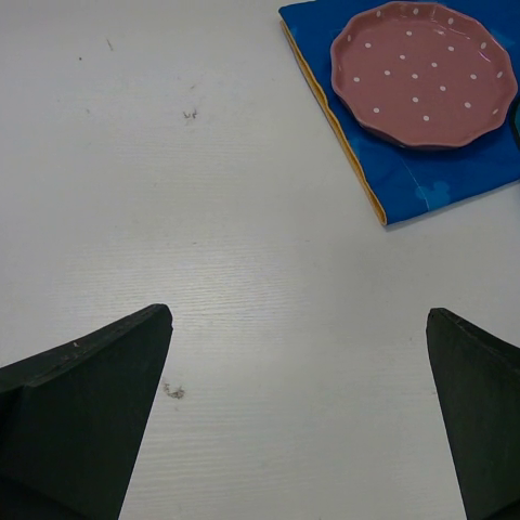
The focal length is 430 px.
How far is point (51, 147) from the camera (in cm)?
40.4
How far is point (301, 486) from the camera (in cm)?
31.4
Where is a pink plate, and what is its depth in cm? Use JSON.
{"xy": [423, 76], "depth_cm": 44.6}
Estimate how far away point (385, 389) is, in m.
0.342
